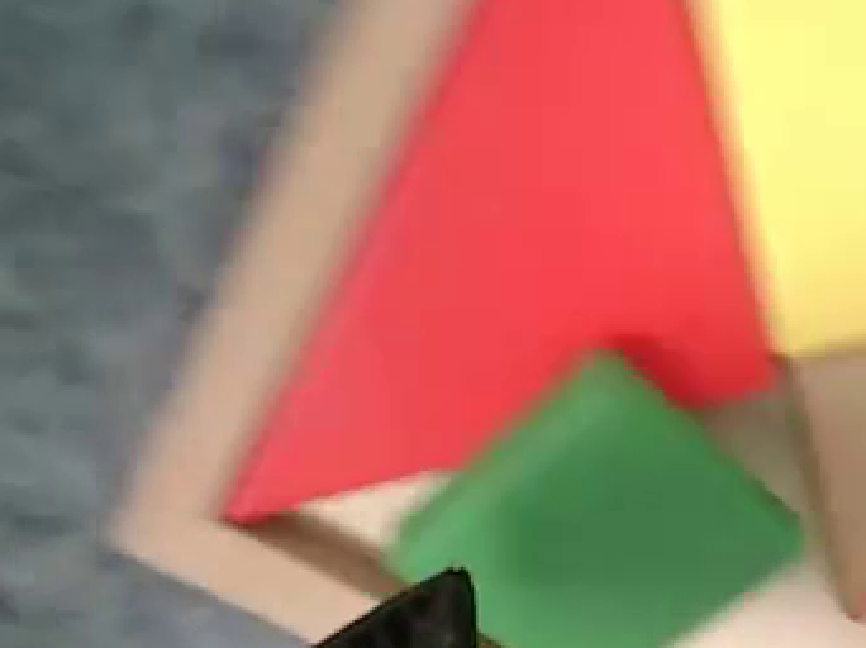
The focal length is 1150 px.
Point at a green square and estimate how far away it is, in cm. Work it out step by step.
Position in the image: (606, 525)
Endpoints: (488, 637), (711, 438)
Size in the image = √((711 − 488)² + (637 − 438)²) = 299 px
Real size ≈ 3.9 cm
Distance from the camera = focal length × real size ÷ size in the image = 1150 × 3.9 ÷ 299 = 15.0 cm
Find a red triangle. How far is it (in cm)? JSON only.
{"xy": [550, 226], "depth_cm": 13.8}
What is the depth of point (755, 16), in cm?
12.6
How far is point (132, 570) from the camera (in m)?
0.157
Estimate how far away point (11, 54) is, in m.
0.132
